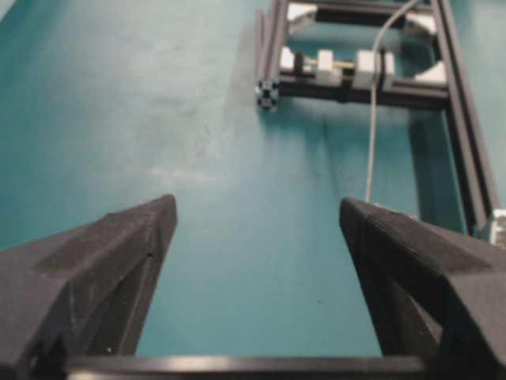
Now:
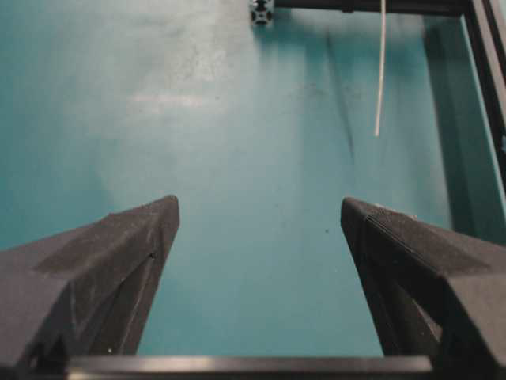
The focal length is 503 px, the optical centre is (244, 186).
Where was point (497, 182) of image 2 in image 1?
hidden
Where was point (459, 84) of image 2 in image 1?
[439, 173]
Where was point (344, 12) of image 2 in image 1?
[339, 102]
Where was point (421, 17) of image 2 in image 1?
[407, 110]
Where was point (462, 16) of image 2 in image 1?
[443, 111]
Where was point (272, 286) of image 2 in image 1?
[267, 350]
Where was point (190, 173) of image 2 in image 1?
[198, 242]
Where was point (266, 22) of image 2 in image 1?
[270, 107]
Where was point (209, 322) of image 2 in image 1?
out of view
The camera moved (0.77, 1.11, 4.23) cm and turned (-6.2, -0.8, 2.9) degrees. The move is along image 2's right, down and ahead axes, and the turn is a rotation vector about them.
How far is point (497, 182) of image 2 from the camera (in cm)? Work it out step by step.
In image 1: hidden, so can't triangulate
Estimated depth ~ 31.7 cm
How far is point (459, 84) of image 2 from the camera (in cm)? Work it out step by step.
In image 1: (439, 173)
Lens distortion: small
Corrected for the turn = (439, 173) rotated by (6.2, 0.8, -2.9) degrees = (447, 108)
Disparity in y = 108 - 84 = 24 px
Pixels from centre = 108 - 186 = -78 px
Depth = (focal length * move down - pixels from centre * move ahead) / disparity = (503 * 1.11 - (-78) * 4.23) / 24 = (558.33 - (-329.94)) / 24 = 888.27 / 24 = 37.0 cm
